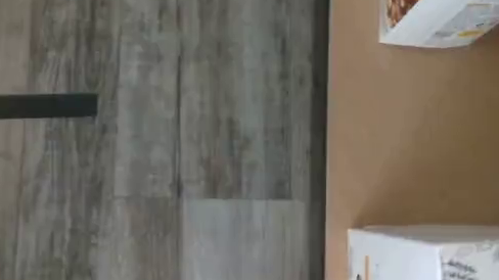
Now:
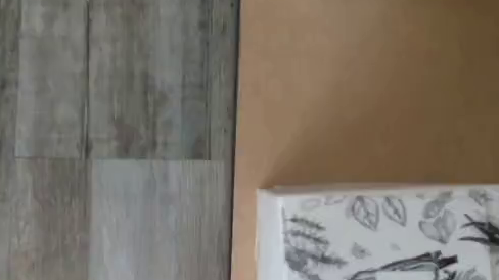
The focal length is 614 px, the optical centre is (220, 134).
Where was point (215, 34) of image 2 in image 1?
[294, 84]
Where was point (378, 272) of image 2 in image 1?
out of view
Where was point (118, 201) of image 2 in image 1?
[207, 237]
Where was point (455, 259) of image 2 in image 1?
out of view
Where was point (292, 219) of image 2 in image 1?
[449, 263]
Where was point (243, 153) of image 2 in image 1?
[334, 196]
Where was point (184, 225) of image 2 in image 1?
[268, 259]
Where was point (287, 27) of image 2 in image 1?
[372, 82]
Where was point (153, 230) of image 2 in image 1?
[240, 264]
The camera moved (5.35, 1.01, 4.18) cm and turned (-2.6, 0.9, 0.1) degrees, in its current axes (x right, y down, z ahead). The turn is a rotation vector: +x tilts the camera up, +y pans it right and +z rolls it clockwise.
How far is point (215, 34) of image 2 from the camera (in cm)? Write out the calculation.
Same point in image 1: (294, 84)
Lens distortion: small
With the camera's turn undone = (294, 84) rotated by (2.6, -0.9, -0.1) degrees = (284, 56)
Disparity in x = 284 − 215 = 69 px
Pixels from centre = 284 − 220 = 64 px
Depth = (focal length × move right − pixels from centre × move ahead) ÷ disparity = (614 × 5.35 − 64 × 4.18) ÷ 69 = (3284.9 − 267.52) ÷ 69 = 3017.38 ÷ 69 = 43.7 cm
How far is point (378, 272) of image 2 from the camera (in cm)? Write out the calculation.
Same point in image 1: out of view, so can't triangulate
Depth by eye ≈ 16.4 cm
